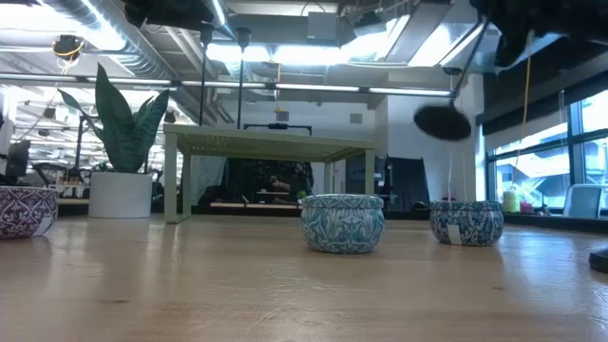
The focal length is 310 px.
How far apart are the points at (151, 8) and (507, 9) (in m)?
0.493
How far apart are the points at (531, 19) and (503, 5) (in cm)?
4.3
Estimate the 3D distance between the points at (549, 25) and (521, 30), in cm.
4.3
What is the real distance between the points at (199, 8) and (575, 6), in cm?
46.7
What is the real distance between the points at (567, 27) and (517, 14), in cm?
6.2
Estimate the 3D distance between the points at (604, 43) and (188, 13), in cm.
53.4
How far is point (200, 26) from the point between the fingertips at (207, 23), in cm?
2.1
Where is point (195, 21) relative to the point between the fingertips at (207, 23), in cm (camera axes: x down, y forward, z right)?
-0.8, 1.0, -2.1
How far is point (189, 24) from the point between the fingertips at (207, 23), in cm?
3.0
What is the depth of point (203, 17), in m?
0.413
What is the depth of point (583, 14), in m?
0.376
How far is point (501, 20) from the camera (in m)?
0.421
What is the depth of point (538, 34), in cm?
41.4
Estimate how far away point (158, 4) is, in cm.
37.6
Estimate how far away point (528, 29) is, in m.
0.424
